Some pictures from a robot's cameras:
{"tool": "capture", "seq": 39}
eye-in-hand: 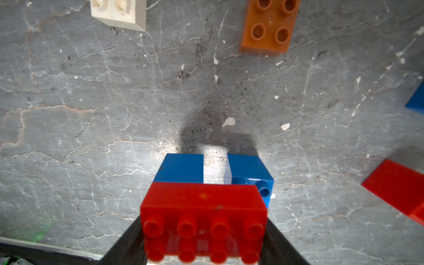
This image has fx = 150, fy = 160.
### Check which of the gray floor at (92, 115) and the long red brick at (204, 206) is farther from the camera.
the gray floor

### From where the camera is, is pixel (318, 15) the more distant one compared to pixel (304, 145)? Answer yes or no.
no

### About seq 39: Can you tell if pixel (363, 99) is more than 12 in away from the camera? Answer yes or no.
no

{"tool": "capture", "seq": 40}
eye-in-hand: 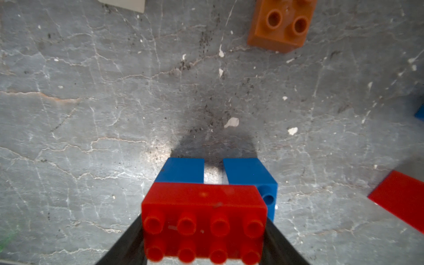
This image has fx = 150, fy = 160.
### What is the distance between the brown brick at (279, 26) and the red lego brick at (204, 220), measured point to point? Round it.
~4 in

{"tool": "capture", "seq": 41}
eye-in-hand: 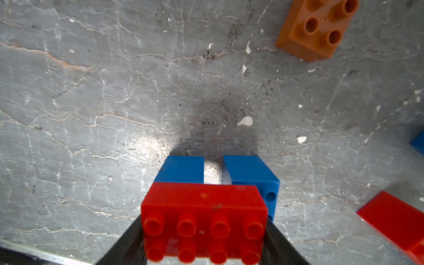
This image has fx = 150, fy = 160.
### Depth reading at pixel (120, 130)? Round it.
~5 in

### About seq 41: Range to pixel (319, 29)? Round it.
~4 in

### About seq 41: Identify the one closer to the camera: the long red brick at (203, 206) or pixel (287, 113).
the long red brick at (203, 206)

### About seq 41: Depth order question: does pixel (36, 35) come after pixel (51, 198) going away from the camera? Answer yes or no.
no

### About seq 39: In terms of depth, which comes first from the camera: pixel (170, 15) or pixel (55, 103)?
pixel (170, 15)

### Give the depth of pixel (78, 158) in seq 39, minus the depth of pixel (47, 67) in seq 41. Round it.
2 in

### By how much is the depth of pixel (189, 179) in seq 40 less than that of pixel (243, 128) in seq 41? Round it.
1 in

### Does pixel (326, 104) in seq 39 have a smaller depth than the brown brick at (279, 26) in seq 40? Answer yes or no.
no

